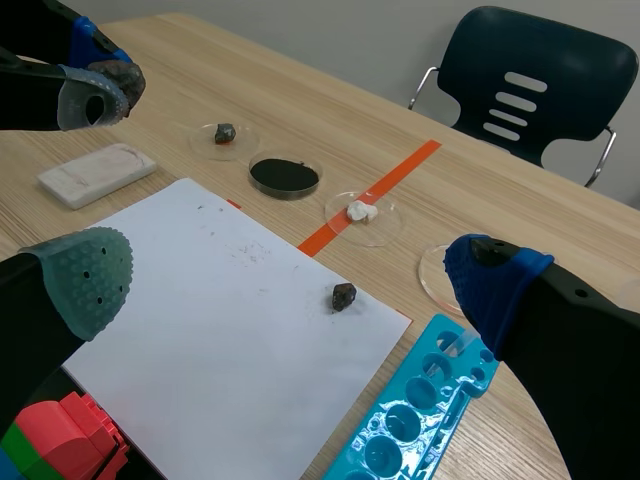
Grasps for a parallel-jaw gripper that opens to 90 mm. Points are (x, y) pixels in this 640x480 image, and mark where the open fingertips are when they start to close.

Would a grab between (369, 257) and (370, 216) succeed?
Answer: No

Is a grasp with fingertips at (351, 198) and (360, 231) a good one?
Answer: Yes

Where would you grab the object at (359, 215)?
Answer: [[333, 206], [388, 225]]

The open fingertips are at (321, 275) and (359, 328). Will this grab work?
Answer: Yes

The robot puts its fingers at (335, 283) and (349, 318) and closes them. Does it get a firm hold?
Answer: Yes

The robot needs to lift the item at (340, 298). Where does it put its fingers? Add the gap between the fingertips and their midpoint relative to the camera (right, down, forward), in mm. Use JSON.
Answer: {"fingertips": [[335, 279], [351, 323]], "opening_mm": 49, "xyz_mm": [15, 57, 355]}

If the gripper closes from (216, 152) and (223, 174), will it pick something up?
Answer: No

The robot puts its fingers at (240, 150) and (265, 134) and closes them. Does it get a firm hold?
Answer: No

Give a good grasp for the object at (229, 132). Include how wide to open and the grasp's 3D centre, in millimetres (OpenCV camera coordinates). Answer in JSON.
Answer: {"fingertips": [[206, 138], [243, 139]], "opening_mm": 47, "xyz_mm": [-133, -130, 513]}

